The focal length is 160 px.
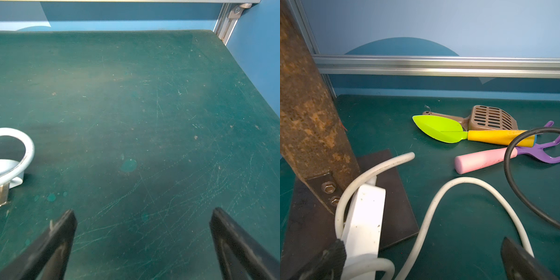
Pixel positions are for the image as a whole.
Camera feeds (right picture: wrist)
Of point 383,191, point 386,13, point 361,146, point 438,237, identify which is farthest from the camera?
point 386,13

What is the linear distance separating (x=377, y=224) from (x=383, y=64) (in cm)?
29.8

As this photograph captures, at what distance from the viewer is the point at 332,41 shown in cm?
35.5

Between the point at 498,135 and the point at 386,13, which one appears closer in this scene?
the point at 498,135

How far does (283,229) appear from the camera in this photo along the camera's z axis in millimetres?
169

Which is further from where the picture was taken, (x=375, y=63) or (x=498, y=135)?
(x=375, y=63)

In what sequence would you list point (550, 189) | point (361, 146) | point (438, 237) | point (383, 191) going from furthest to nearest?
point (361, 146) → point (550, 189) → point (438, 237) → point (383, 191)

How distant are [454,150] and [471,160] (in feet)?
0.150

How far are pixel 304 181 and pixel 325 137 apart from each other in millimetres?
46

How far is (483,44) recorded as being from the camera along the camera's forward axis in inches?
13.70

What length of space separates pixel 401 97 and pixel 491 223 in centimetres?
30.3

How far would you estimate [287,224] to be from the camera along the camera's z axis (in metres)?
0.168

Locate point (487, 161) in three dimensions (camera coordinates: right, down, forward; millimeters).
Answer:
(95, 30, 218)

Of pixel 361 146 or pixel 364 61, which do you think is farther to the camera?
pixel 364 61

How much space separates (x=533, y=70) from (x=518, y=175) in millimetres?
224

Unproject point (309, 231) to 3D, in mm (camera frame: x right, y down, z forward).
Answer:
(-118, 92, 163)

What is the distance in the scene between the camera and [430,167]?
228mm

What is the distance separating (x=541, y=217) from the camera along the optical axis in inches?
6.53

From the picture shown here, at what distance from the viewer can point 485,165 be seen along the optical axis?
21.8cm

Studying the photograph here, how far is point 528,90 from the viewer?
14.98 inches

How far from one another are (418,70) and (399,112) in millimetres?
90

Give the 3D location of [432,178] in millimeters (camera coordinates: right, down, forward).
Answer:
(17, 51, 214)

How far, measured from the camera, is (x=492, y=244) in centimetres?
15.6
